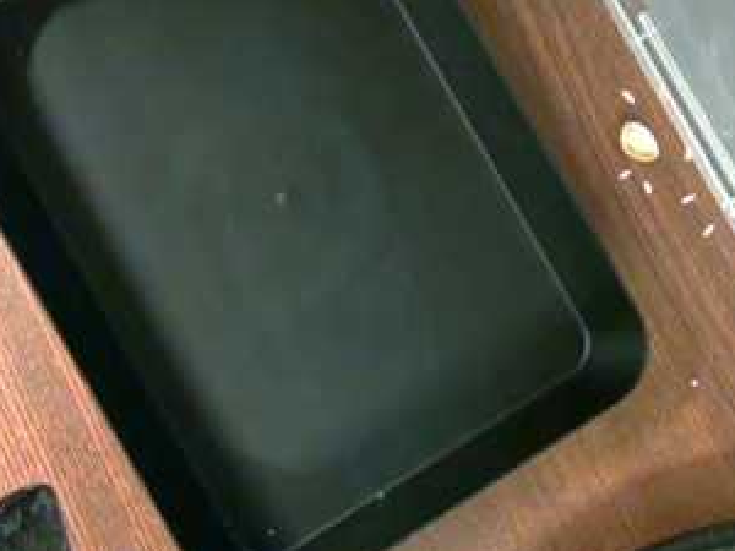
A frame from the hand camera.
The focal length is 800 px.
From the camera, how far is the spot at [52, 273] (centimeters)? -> approx. 31.6 centimeters
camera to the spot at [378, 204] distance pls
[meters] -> approx. 0.338 meters
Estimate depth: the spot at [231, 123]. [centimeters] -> approx. 33.6 centimeters
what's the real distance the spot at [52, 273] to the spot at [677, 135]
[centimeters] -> approx. 27.1 centimeters
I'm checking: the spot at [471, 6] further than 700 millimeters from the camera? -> no
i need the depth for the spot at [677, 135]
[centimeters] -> approx. 35.1 centimeters
